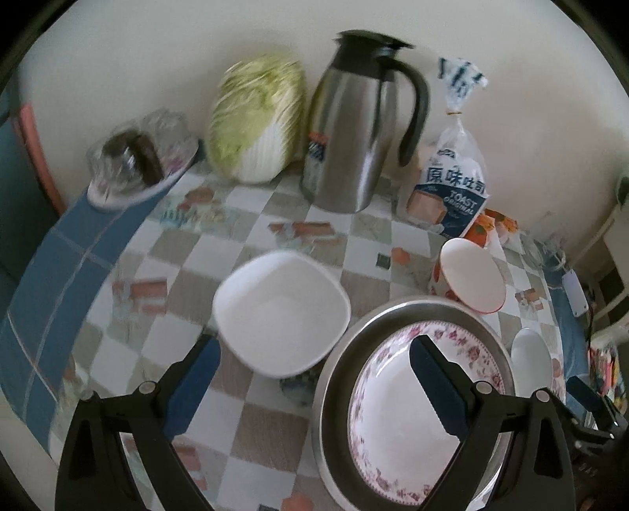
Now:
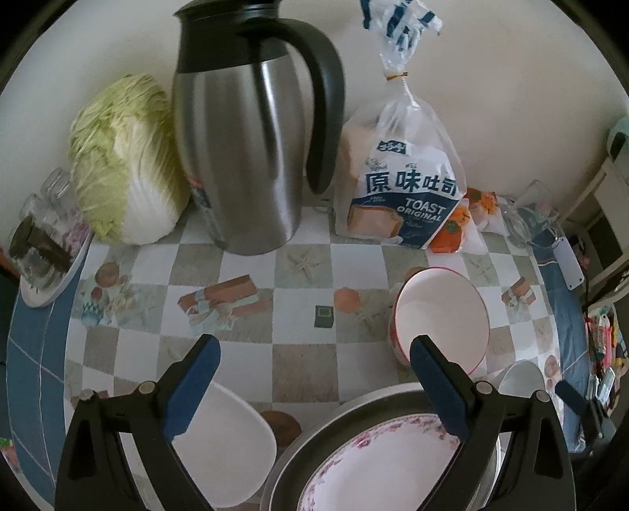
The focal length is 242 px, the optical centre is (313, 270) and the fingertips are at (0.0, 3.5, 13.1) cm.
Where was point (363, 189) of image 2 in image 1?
[424, 178]
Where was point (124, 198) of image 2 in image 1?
[258, 133]
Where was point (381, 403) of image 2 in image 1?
[431, 306]
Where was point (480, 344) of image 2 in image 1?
[497, 299]
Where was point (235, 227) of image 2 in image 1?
[327, 187]
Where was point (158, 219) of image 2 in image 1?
[271, 163]
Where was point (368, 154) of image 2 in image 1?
[431, 155]
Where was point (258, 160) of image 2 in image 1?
[361, 143]
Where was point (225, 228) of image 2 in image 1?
[322, 183]
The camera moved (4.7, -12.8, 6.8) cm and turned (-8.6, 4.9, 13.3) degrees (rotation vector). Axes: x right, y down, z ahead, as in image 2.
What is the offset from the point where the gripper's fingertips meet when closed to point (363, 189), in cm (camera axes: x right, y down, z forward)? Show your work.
In image 1: (424, 178)
Lens distortion: too large to triangulate
Depth: about 22.0 cm
Right of the camera: about 4.8 cm
Down from the camera: about -7.8 cm
Offset = (right, down, depth) - fingertips = (4.8, -7.8, 22.0) - (0.0, 3.5, 13.1) = (4.8, -11.3, 8.9) cm
If I closed now, would that point be between the fingertips? no
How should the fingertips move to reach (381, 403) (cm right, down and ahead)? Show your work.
In image 1: (431, 306)
Lens distortion: too large to triangulate
Depth: about 16.5 cm
Right of the camera: about 5.4 cm
Down from the camera: about 10.5 cm
Offset = (right, down, depth) - fingertips = (5.4, 10.5, 16.5) - (0.0, 3.5, 13.1) = (5.4, 7.0, 3.4) cm
If I closed now, would that point be between the fingertips? no
